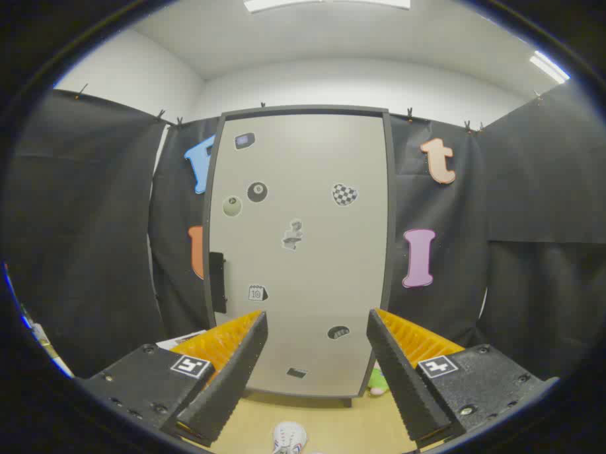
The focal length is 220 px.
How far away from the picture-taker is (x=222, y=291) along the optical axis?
41.7 cm

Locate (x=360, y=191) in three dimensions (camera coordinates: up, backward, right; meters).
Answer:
(0.078, -0.390, 0.107)

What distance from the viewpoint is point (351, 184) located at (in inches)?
15.49

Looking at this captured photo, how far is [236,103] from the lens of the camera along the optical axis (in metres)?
1.243

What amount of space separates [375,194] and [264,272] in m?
0.277

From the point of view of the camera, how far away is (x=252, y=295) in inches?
16.51

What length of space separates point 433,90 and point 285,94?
102.3 centimetres

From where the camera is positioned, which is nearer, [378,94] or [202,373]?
[202,373]

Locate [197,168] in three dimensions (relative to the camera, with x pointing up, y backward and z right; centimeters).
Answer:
(37.3, -105.5, -58.4)

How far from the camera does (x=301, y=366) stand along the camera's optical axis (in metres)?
0.407

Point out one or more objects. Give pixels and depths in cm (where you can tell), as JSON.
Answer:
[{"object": "dark handle", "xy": [217, 282], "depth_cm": 42.1}, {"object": "light wooden floor", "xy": [346, 428]}, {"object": "shoe cabinet", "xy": [300, 253], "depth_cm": 40.6}, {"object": "white shoe", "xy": [288, 443]}]

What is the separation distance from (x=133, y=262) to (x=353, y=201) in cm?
113.8

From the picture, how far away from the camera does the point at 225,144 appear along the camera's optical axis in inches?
17.67

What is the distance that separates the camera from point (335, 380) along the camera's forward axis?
39.4 centimetres

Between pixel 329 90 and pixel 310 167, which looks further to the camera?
pixel 329 90

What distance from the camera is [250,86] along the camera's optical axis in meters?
1.253

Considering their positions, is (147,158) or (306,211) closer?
(306,211)

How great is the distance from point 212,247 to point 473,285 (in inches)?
47.48
